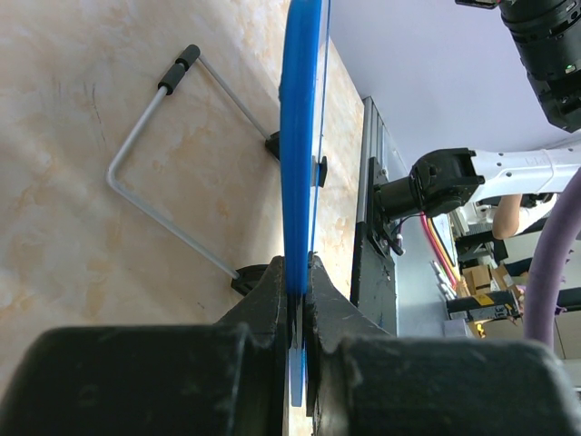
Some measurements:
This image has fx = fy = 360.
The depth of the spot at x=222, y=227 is 26 cm.
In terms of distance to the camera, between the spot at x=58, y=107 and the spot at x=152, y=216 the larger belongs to the spot at x=152, y=216.
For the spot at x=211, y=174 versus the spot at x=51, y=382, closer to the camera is the spot at x=51, y=382.
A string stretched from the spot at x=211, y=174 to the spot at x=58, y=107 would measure 11 cm.
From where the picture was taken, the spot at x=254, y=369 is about 4 cm away.
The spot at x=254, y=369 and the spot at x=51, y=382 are 2 cm apart.
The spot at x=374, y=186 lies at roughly 57 cm from the camera.
